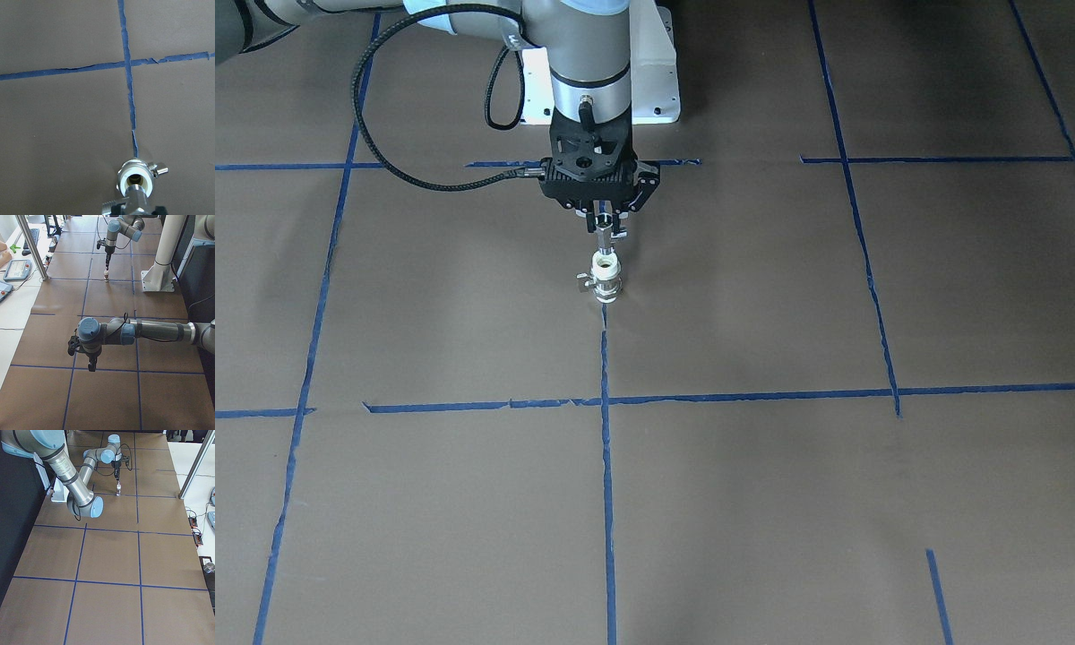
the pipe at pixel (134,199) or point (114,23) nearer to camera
the pipe at pixel (134,199)

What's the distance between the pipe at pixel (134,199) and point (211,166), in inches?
6.8 inches

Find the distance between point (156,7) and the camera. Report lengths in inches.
13.1 inches

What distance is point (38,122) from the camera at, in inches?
13.2 inches

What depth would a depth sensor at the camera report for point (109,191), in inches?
12.2 inches

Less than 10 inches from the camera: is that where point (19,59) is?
nope

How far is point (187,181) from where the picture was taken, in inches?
11.7 inches

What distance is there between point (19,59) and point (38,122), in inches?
4.3 inches

